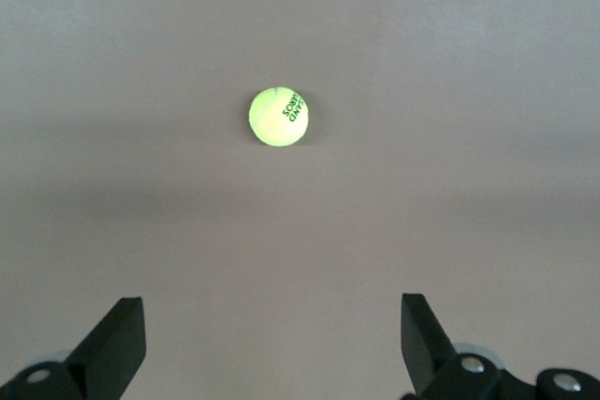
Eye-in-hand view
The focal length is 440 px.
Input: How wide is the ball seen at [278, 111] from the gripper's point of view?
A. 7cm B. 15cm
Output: A.
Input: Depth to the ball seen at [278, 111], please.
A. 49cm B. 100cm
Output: A.
